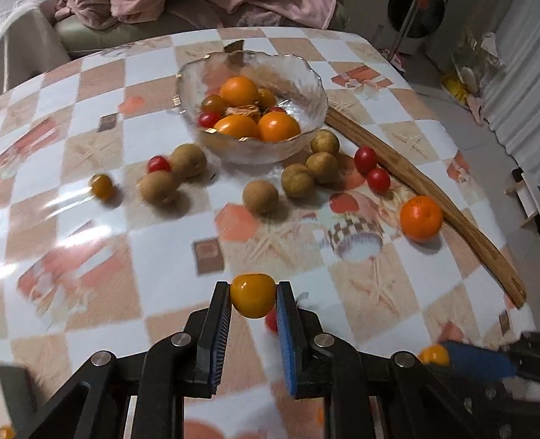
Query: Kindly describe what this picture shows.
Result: The picture shows a dark gripper holding a small orange fruit or tomato above a patterned table, on which there are a clear bowl of similar items, more small round produce and a long wooden stick.
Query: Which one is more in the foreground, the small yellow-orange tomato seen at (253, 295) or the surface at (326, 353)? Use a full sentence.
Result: The small yellow-orange tomato seen at (253, 295) and the surface at (326, 353) differ in depth, and the closer of them is the surface at (326, 353).
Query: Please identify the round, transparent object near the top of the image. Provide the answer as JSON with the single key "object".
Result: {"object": "bowl"}
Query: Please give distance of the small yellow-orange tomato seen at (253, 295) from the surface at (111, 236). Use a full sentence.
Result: The surface at (111, 236) lies at a distance from the small yellow-orange tomato seen at (253, 295) of about 5.0 inches.
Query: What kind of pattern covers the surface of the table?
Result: A patchwork of checks and patterned squares
